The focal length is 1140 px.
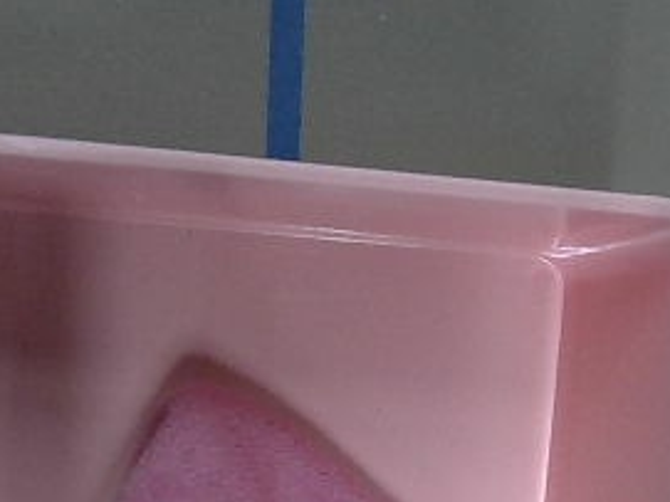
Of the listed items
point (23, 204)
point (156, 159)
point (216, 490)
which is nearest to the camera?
point (156, 159)

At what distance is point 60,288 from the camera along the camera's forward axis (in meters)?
0.340

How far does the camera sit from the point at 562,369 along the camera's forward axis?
338 millimetres

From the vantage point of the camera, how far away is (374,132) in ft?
1.131

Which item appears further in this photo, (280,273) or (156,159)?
(280,273)

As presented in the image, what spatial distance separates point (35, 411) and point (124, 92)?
0.318ft

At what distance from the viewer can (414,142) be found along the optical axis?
13.58 inches

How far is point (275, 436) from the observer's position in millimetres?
331

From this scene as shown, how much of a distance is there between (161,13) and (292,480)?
0.464ft

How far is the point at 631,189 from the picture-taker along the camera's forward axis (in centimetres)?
34.6

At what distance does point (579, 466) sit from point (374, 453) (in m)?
0.063

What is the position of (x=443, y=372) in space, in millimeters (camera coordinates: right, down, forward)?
(33, 37, 342)

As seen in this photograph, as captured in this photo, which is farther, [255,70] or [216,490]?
[255,70]

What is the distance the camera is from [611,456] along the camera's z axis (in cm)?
29.1

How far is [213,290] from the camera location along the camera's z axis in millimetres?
341

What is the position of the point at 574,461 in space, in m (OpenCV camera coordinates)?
(0.069, 0.060, 0.320)

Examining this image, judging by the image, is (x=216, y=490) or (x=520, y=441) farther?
(x=520, y=441)

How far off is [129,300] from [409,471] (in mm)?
97

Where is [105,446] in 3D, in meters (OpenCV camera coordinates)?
(-0.068, 0.058, 0.340)

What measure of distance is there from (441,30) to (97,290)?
0.127 meters

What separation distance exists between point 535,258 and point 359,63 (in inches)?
3.08

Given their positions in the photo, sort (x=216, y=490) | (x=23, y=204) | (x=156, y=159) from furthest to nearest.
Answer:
(x=23, y=204)
(x=216, y=490)
(x=156, y=159)

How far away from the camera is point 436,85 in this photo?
0.345 m
